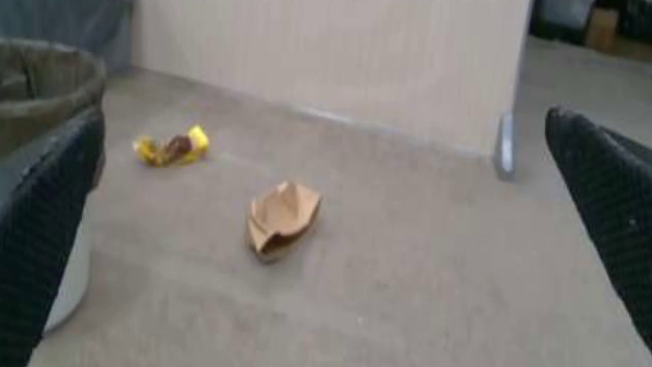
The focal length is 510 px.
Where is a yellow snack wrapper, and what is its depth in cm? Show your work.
Location: (182, 149)
Opposite edges: (137, 155), (208, 141)
Size in pixels = sqrt((208 - 137)**2 + (155 - 141)**2) = 72 px
Real size ~ 17.3 cm
Distance from the camera = focal length * real size / size in pixels = 510 * 17.3 / 72 = 122.5 cm
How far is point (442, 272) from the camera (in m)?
0.932
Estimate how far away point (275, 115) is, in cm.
155.3
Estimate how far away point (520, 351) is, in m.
0.757
